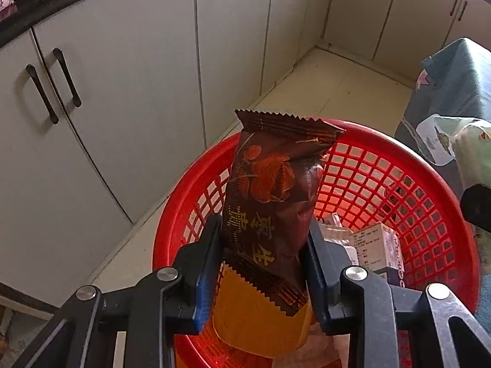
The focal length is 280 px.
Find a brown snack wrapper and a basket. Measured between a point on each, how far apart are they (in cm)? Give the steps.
Brown snack wrapper: at (277, 169), depth ~ 9.3 cm
Basket: at (375, 179), depth ~ 21.5 cm
Gap in the image plane ~ 9.1 cm
Depth gap = 21.5 - 9.3 = 12.2 cm
Total distance = sqrt(gap in the image plane**2 + depth gap**2) = sqrt(9.1**2 + 12.2**2) = 15.2 cm
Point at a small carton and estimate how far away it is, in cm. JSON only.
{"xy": [377, 247], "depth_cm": 19.4}
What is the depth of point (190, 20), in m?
0.623
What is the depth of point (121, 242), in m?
0.778
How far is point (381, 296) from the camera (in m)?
0.065
